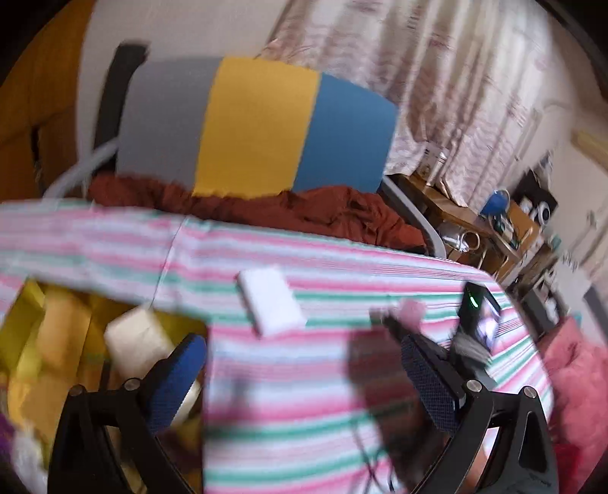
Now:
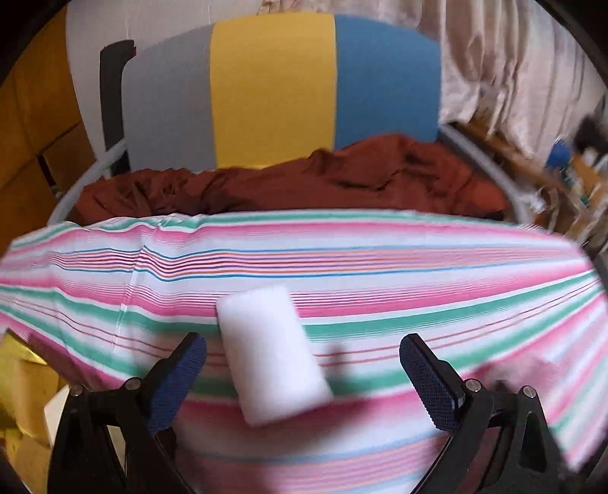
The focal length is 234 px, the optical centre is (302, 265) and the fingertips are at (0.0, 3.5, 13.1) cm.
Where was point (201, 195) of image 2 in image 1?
[215, 209]
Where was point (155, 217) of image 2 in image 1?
[176, 217]
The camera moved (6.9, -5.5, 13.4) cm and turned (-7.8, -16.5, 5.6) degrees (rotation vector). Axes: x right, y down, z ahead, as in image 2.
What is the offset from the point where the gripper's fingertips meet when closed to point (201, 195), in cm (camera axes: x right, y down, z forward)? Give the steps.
Match in image 1: (215, 209)
Lens distortion: large, but it mostly cancels out here
With the camera's turn undone = (215, 209) rotated by (7.8, 16.5, -5.6) degrees = (278, 184)
Disparity in x = 278 - 201 = 77 px
Pixels from centre = 278 - 302 = -24 px
Depth = (focal length * move right - pixels from centre * move ahead) / disparity = (234 * 6.9 - (-24) * 13.4) / 77 = (1614.6 - (-321.6)) / 77 = 1936.2 / 77 = 25.1 cm
Right of the camera ≈ -11.9 cm
Down from the camera ≈ -8.3 cm
Offset = (right, down, depth) - fingertips = (-11.9, -8.3, 25.1) - (0.0, 3.5, 13.1) = (-11.9, -11.8, 12.0) cm
Between the fingers? no
